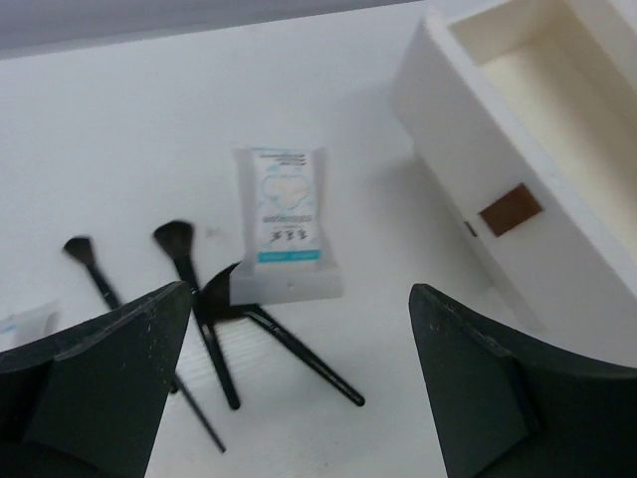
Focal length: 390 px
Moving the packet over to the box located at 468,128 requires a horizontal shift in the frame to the right.
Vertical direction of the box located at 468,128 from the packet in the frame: up
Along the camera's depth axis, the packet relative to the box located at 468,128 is farther.
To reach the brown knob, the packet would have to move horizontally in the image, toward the right.
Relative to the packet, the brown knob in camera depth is closer.
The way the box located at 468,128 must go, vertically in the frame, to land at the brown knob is down.
